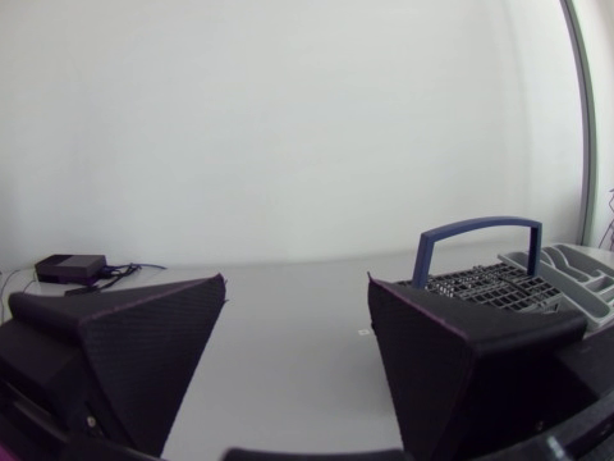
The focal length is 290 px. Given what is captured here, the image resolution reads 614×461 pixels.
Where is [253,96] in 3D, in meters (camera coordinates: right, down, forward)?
(-0.147, -0.361, 0.720)

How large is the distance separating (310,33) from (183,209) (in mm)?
620

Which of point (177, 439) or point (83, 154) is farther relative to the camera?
point (83, 154)

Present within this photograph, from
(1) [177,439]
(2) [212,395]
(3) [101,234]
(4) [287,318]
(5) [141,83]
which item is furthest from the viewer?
(3) [101,234]

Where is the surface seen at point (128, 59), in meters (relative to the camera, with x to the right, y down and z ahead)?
(-0.546, -0.500, 0.640)

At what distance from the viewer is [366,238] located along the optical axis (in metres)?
0.85

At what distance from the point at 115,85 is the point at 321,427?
0.96 m

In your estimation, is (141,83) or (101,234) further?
(101,234)

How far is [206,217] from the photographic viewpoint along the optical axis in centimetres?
78.3

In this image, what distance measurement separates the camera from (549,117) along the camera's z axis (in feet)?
2.75

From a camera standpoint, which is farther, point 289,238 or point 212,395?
point 289,238

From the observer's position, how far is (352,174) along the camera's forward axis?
2.638 ft

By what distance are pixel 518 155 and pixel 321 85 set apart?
2.566ft

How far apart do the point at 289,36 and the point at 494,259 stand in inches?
34.95

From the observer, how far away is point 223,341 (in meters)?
0.46

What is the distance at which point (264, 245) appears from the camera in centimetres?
82.1

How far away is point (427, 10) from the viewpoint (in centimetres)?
69.6

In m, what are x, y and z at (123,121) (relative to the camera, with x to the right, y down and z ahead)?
(-0.544, -0.309, 0.685)

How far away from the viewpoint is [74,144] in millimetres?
674

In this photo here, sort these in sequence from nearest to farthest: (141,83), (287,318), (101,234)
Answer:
1. (287,318)
2. (141,83)
3. (101,234)

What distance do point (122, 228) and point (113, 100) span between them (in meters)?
0.39

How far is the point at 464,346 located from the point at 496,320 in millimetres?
13

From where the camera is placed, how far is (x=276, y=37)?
0.68 meters
